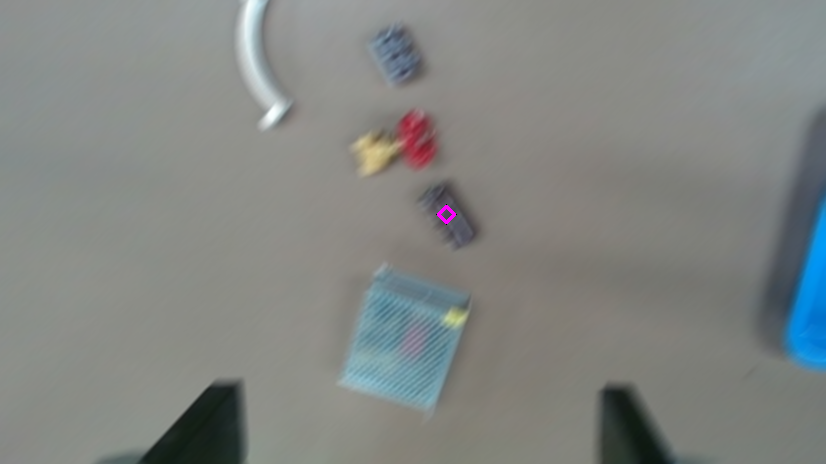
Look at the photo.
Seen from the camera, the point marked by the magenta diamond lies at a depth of 583mm.
